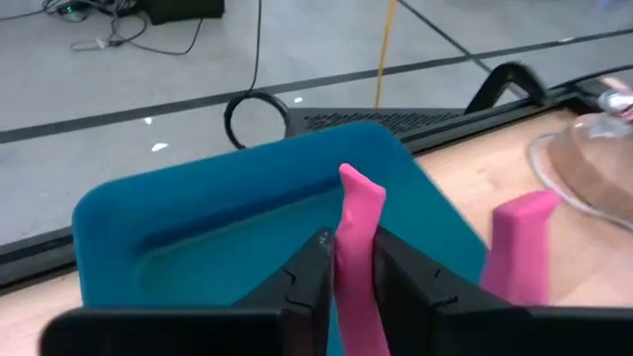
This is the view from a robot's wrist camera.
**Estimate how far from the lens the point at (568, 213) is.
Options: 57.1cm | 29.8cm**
29.8cm

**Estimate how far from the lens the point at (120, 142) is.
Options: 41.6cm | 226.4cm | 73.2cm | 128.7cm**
128.7cm

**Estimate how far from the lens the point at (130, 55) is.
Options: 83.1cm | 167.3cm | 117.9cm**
167.3cm

